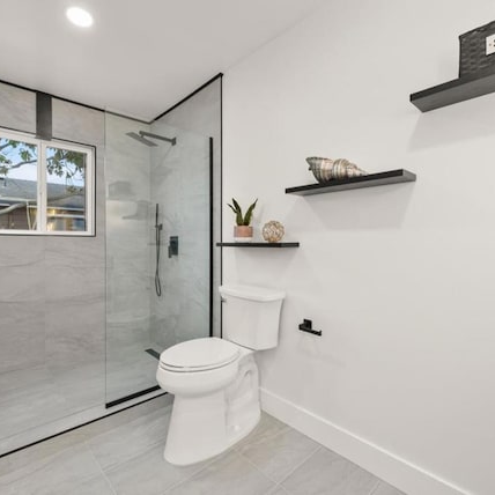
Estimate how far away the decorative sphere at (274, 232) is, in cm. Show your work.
Edges: (261, 231), (284, 231)
Physical span: about 14.1 cm
Span in the image = 284 - 261 = 23 px
Focal length: about 310 px
Depth = focal length * physical span / span in the image = 310 * 14.1 / 23 = 190.0 cm
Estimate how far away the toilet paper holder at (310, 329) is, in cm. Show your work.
Edges: (298, 325), (322, 333)
Physical span: about 14.4 cm
Span in the image = sqrt((322 - 298)^2 + (333 - 325)^2) = 25 px
Depth = focal length * physical span / span in the image = 310 * 14.4 / 25 = 178.6 cm
